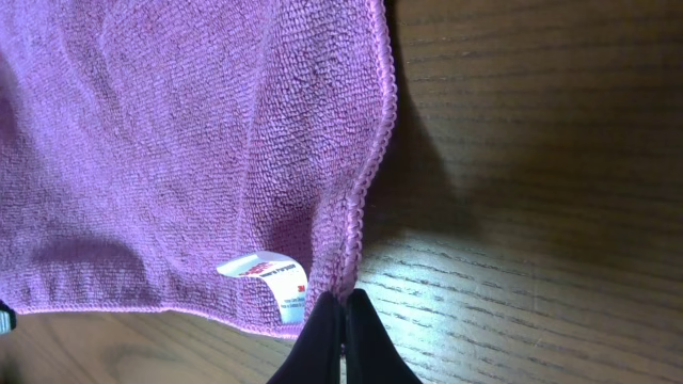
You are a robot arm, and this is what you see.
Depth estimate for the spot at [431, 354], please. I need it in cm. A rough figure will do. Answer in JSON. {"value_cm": 12}
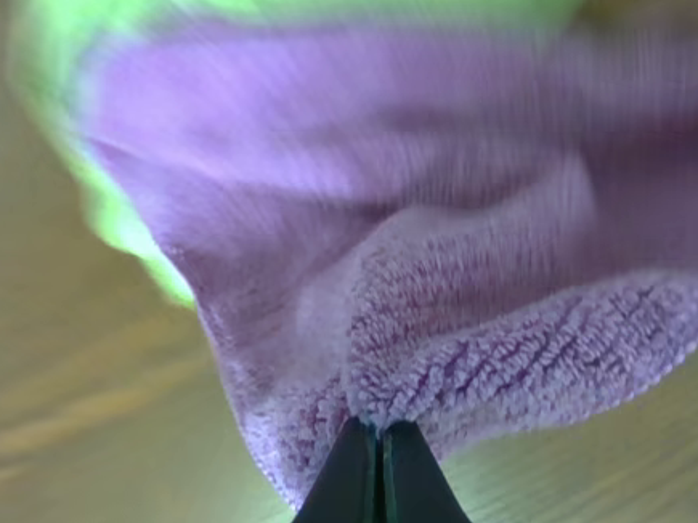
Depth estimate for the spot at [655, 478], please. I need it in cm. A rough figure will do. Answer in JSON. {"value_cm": 21}
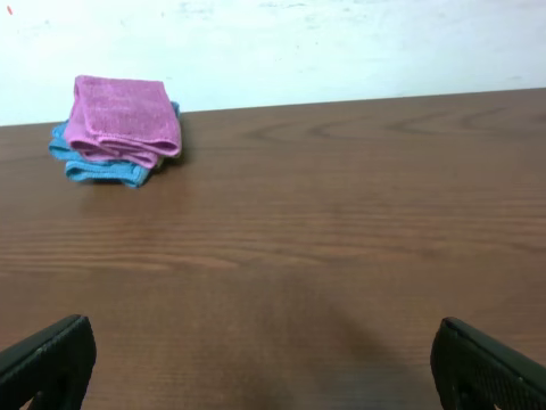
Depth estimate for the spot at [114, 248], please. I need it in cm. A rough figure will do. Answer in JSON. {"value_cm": 35}
